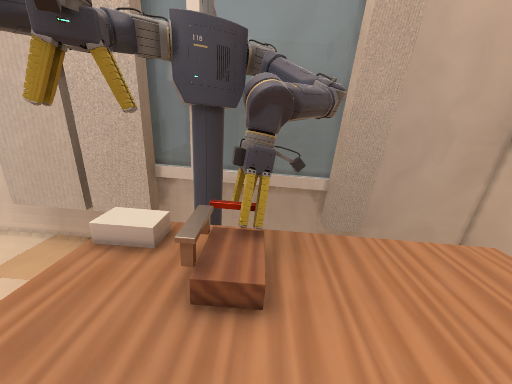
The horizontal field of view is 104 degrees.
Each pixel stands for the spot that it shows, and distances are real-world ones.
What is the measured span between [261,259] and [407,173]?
1530 mm

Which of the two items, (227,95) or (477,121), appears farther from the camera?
(477,121)

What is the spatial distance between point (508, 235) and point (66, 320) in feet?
7.031

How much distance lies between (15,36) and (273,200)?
1.709m

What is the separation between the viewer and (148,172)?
129.4cm

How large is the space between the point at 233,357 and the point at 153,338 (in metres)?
0.104

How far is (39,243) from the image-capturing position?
1.525 m

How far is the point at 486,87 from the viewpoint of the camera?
4.016 feet

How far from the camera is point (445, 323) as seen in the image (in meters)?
0.305

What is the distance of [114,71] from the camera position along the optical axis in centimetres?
35.5

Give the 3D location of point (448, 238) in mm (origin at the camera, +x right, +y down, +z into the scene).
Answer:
(1517, 366, 1575)

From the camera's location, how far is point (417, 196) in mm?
1466

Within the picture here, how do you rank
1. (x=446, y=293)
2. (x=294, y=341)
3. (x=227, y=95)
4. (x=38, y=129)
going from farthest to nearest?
(x=38, y=129) → (x=227, y=95) → (x=446, y=293) → (x=294, y=341)

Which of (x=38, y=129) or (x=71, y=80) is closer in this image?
(x=71, y=80)

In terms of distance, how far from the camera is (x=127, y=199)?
134.3 centimetres

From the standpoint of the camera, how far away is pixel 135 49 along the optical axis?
27.40 inches

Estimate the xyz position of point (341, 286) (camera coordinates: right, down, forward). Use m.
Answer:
(0.154, 0.170, 0.360)

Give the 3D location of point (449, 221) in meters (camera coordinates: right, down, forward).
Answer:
(1.478, 0.225, 1.526)

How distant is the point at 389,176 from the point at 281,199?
2.560 feet

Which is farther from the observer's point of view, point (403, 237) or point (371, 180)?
point (403, 237)

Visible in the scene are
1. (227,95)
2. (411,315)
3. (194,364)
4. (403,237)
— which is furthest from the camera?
(403,237)

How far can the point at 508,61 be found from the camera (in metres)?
1.177

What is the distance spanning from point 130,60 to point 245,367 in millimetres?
1404
